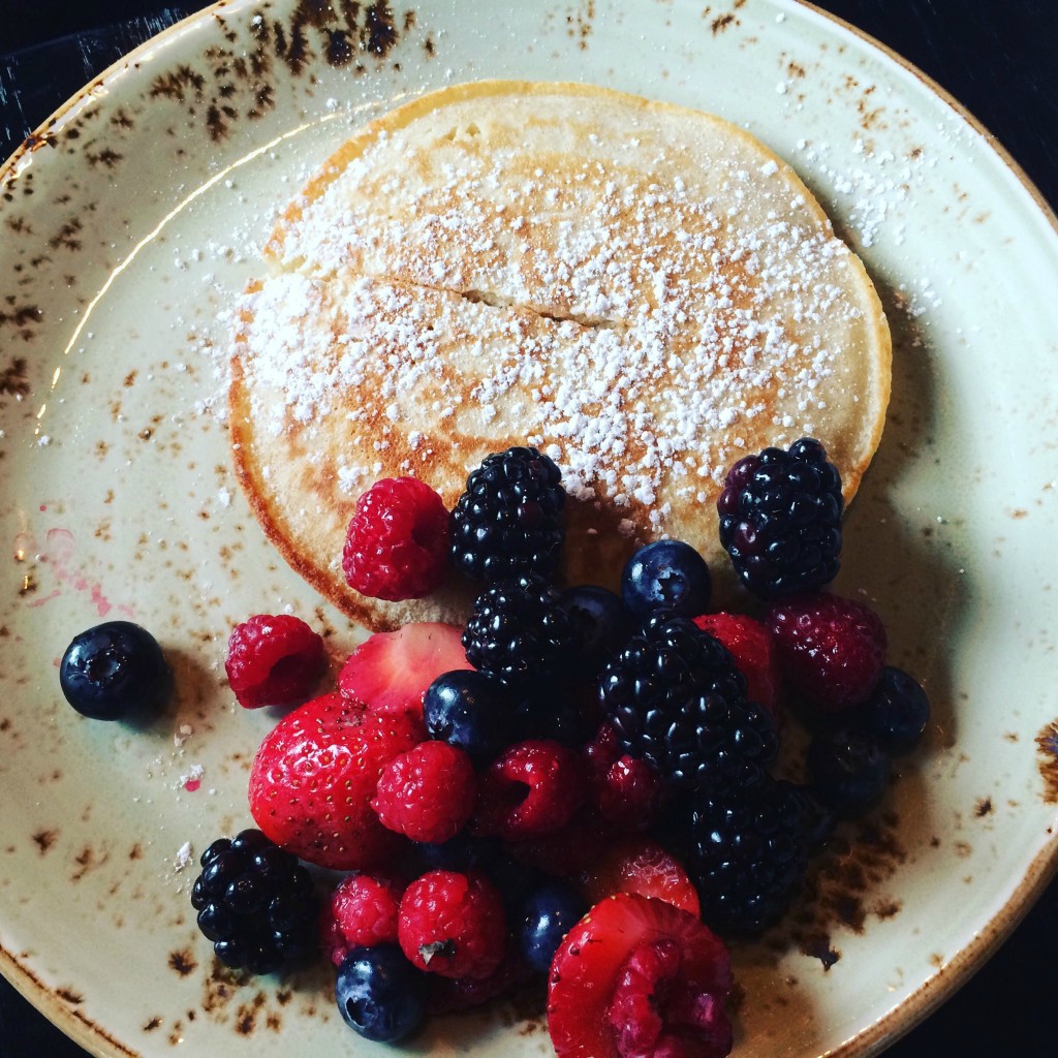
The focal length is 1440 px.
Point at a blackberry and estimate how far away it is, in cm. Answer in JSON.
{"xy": [686, 708], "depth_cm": 20.7}
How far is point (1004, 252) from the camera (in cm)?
25.9
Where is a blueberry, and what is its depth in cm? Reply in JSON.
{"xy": [115, 672], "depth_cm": 24.0}
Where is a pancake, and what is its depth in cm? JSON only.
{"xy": [547, 324], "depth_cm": 25.4}
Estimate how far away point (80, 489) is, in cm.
26.1
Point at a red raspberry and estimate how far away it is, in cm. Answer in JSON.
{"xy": [397, 540], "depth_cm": 23.1}
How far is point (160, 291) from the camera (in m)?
0.275
